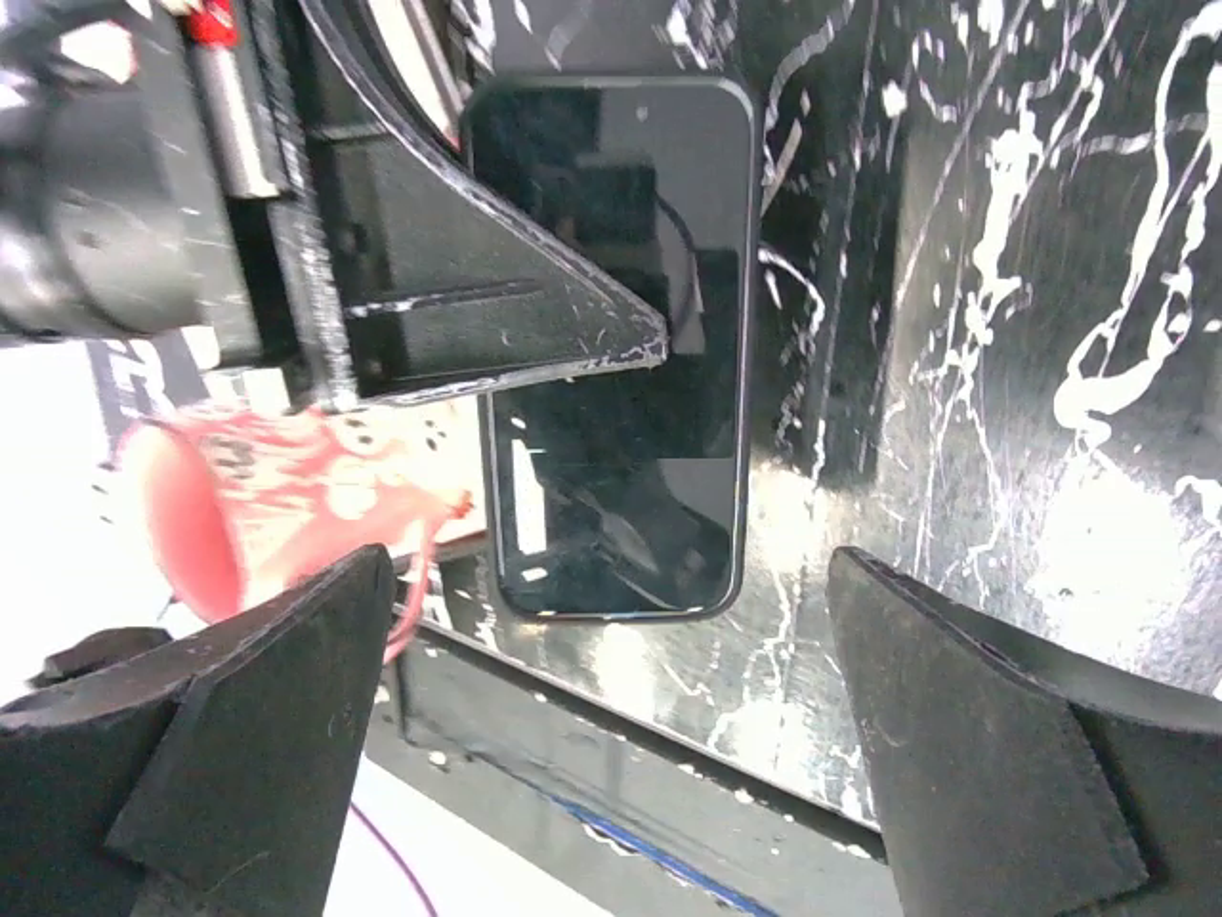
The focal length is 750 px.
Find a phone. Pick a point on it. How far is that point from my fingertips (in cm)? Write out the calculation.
Where the fingertips would meet: at (609, 564), depth ≈ 14.9 cm
Phone: at (617, 469), depth ≈ 20.3 cm
Forward = object depth - fingertip depth = 20.3 - 14.9 = 5.4 cm
Right of the fingertips ≈ 0.2 cm
Down from the fingertips ≈ -1.9 cm
Straight-line distance = √(forward² + right² + down²) = √(5.4² + 0.2² + (-1.9)²) = 5.7 cm
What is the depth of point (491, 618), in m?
0.387
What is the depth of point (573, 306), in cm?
18.3
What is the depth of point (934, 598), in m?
0.116
